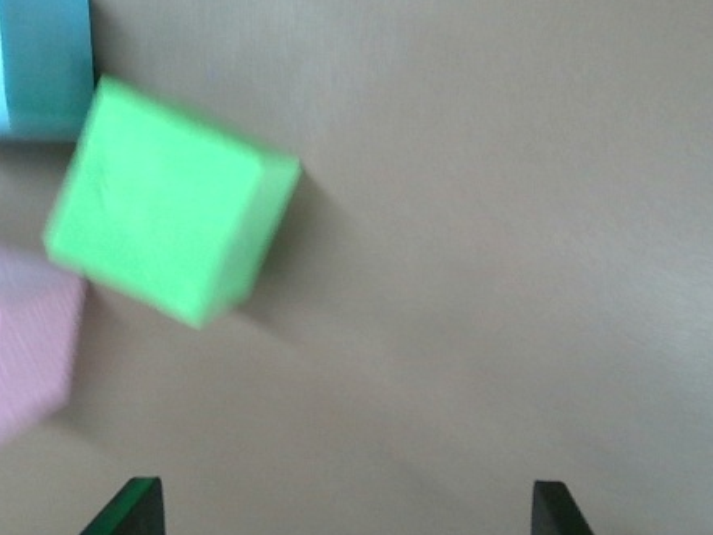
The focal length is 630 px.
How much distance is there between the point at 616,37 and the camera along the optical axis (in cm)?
24.4

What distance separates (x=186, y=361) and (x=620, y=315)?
0.191 m

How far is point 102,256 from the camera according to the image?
22.3 centimetres

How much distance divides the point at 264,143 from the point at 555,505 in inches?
7.44

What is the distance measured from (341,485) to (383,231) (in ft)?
0.390

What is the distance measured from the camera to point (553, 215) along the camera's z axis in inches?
10.15

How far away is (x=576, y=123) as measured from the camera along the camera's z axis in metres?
0.251

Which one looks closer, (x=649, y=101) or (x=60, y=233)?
(x=60, y=233)

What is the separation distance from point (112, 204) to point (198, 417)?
11.5 cm

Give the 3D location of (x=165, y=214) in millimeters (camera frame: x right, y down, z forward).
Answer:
(-65, -18, 219)

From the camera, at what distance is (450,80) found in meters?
0.254

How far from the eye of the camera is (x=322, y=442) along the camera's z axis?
28.5 cm

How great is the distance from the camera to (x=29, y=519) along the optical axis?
30.7cm

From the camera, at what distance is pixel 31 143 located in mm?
278

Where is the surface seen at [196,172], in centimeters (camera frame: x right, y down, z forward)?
(-5.4, -3.2, 21.6)

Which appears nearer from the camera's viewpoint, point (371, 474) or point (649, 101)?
point (649, 101)

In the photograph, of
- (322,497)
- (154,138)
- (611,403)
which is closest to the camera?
(154,138)

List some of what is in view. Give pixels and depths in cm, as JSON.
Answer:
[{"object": "green block", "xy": [168, 202], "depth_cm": 21.8}]
